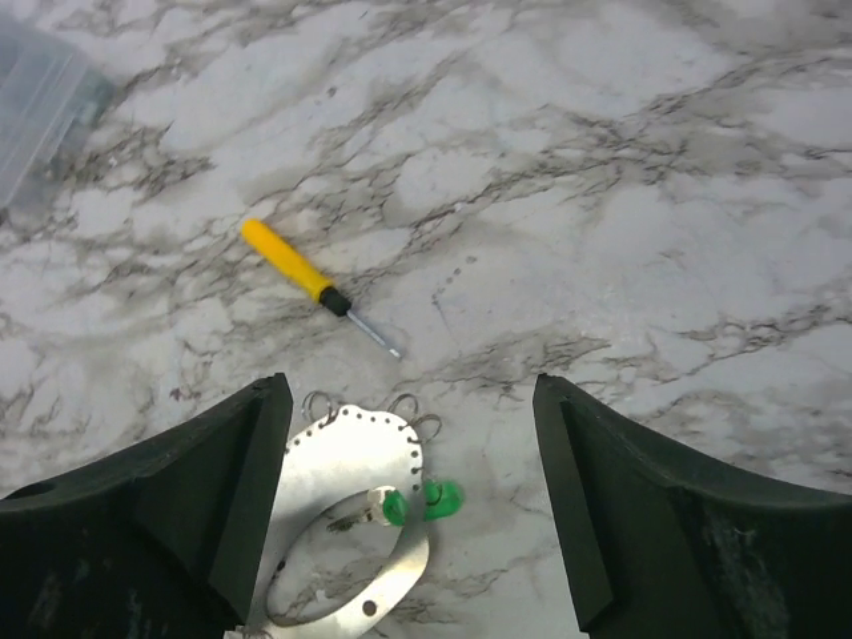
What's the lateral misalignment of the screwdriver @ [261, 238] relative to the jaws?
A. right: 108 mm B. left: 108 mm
B. left: 108 mm
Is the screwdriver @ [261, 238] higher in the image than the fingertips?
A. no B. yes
B. yes
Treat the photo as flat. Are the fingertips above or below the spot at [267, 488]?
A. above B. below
A. above
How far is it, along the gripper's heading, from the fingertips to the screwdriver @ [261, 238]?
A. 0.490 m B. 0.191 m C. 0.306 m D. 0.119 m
B. 0.191 m
